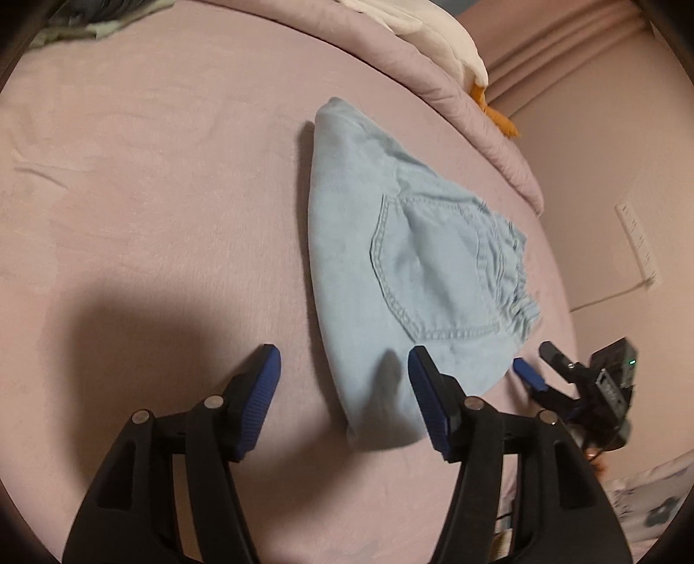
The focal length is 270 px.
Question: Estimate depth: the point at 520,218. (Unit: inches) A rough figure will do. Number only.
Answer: 21

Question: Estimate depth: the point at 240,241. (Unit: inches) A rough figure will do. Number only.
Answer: 5

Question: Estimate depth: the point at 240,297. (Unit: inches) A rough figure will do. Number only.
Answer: 5

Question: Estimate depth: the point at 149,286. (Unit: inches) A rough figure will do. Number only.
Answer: 4

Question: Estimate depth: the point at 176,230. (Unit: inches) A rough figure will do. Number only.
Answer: 4

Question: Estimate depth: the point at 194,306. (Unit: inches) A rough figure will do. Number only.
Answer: 4

